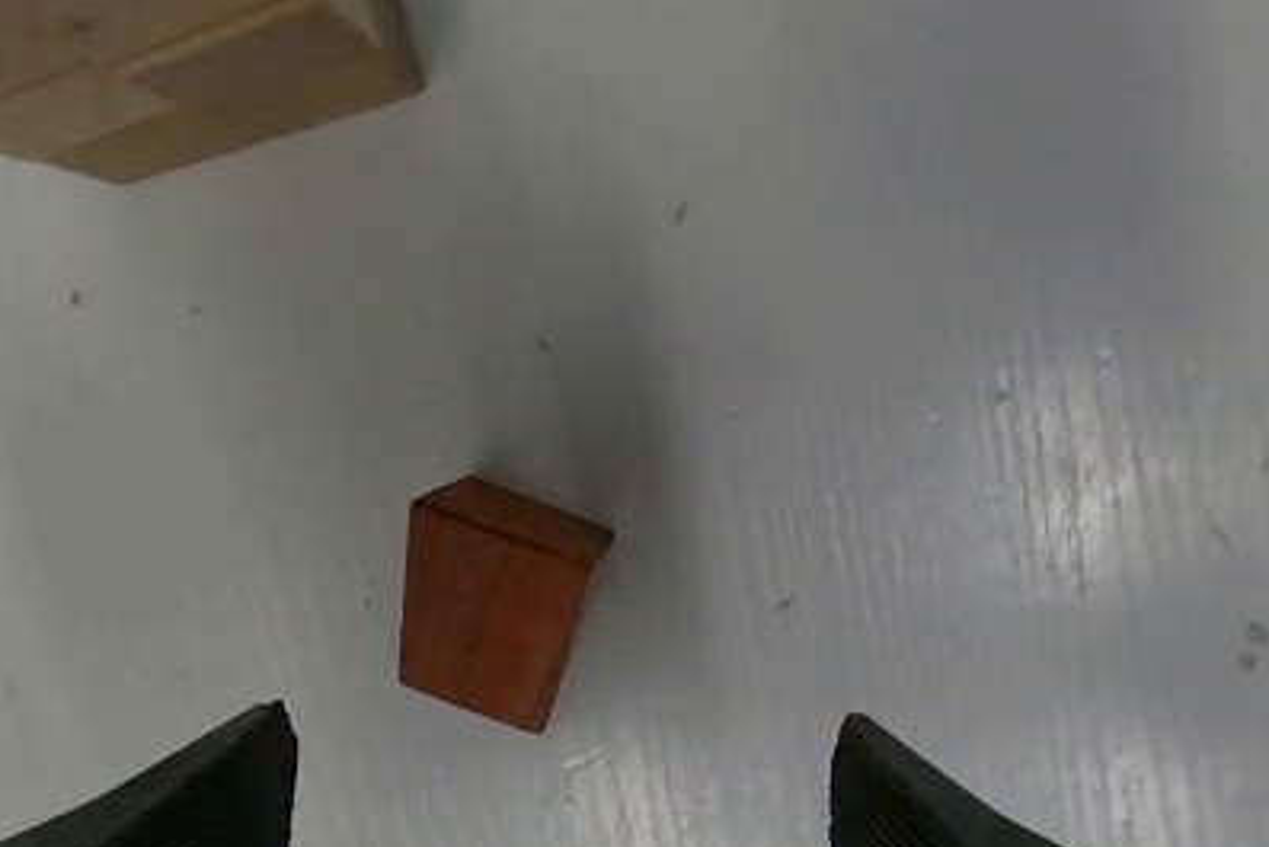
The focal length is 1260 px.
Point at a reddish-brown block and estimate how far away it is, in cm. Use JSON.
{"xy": [500, 567], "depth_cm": 19.4}
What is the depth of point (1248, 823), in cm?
22.6
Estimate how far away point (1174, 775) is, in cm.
22.6
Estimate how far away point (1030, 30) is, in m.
0.206
